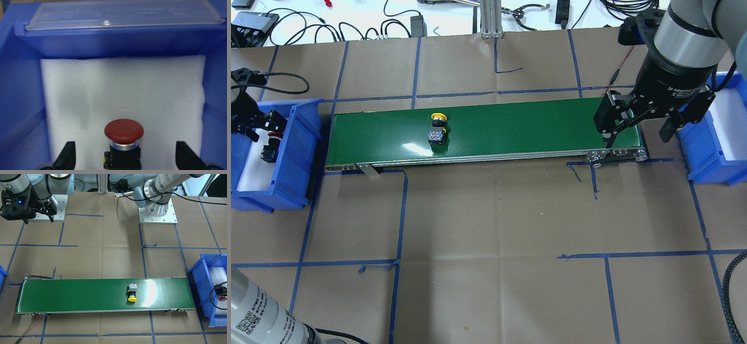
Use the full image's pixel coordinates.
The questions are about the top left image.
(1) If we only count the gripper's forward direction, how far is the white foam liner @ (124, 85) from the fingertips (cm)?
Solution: 2.0 cm
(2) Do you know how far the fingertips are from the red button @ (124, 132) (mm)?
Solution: 16 mm
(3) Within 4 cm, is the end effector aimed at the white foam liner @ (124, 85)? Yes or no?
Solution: No
